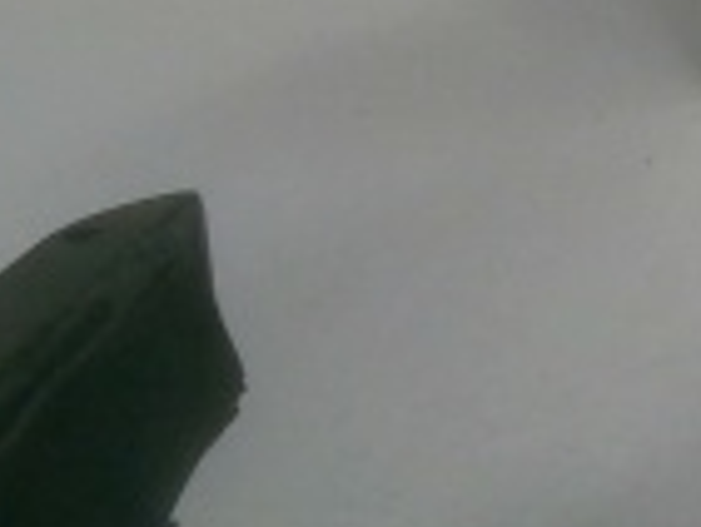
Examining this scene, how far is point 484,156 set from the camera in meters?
0.20

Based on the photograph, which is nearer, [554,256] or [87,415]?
[87,415]

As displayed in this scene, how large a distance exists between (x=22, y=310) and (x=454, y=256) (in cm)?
11.0

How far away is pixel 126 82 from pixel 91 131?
1.3 centimetres

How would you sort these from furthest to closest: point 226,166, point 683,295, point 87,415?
point 226,166
point 683,295
point 87,415

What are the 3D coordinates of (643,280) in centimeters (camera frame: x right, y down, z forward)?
(4.9, 0.3, 17.5)

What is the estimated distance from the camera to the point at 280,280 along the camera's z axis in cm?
18.4

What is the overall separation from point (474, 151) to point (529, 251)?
0.03 m

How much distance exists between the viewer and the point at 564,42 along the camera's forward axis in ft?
0.69

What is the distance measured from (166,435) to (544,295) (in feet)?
0.33

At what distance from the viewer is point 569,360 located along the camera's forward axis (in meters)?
0.17

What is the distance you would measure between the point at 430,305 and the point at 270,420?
0.03 meters

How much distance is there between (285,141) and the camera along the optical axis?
202 millimetres

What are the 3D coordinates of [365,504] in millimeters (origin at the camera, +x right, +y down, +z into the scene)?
(3, 34, 159)

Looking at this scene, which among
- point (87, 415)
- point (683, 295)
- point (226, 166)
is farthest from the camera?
point (226, 166)

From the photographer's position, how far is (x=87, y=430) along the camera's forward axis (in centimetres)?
7.8

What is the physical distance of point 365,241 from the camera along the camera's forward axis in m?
0.19

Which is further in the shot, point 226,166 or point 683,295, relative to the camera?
point 226,166

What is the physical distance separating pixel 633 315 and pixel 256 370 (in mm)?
60

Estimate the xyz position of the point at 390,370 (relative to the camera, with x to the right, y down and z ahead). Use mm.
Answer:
(7, 16, 171)

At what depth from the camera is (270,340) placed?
177mm

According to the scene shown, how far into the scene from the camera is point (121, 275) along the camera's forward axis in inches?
3.34

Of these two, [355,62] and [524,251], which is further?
[355,62]
